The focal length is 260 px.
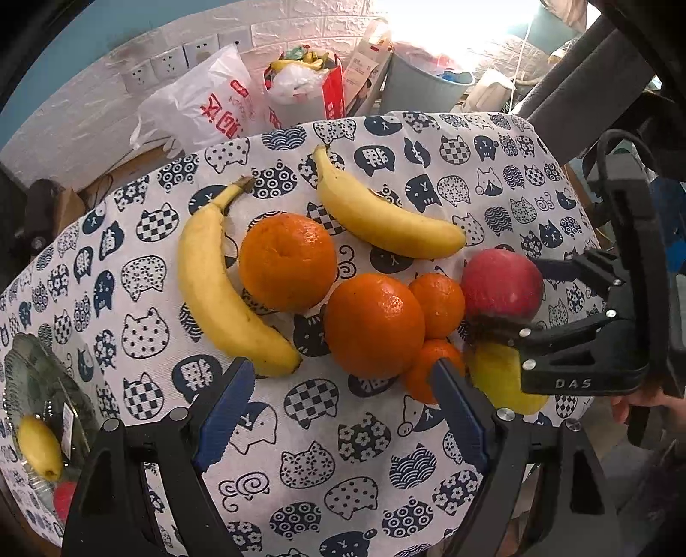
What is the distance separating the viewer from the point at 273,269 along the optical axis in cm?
14.7

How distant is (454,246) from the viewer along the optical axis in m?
0.21

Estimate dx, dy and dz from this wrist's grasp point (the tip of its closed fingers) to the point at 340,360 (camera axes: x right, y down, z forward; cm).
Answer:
(0.0, 1.0, 3.0)

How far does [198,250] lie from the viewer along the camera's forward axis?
15.7 centimetres

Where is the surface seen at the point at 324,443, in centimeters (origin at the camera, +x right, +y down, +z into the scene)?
(-1.2, 11.4, 17.0)

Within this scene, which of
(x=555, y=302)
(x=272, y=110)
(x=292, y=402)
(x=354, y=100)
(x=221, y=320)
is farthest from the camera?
(x=354, y=100)

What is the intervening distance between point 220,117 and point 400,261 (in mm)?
537

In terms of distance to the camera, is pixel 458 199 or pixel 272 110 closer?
pixel 458 199

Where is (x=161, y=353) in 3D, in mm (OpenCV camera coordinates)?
(-130, 47, 154)

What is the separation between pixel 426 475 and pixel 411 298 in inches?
5.80

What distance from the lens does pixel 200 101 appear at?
0.39 metres

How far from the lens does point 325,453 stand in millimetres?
167

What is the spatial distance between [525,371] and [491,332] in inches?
2.08

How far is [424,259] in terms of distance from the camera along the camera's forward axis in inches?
8.81

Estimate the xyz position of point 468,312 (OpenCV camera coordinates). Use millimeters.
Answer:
(97, 18, 184)

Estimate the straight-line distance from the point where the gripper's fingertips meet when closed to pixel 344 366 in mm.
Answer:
35

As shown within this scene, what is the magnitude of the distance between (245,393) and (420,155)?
0.852 ft

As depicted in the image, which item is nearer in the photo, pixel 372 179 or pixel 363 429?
pixel 363 429

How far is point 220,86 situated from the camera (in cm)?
40.5

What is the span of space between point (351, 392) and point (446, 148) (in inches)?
10.06

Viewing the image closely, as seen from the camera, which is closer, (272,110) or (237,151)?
(237,151)

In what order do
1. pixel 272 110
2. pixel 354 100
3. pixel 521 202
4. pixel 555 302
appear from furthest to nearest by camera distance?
pixel 354 100
pixel 272 110
pixel 521 202
pixel 555 302

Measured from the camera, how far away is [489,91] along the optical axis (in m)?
0.60

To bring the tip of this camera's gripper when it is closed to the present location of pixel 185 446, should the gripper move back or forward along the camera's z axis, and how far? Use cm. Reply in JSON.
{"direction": "back", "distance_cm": 7.2}

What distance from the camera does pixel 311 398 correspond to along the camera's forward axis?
17.8 centimetres

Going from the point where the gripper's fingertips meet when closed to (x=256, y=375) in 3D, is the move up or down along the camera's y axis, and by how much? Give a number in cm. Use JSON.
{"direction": "down", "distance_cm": 2.6}

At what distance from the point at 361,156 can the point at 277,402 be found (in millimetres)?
218
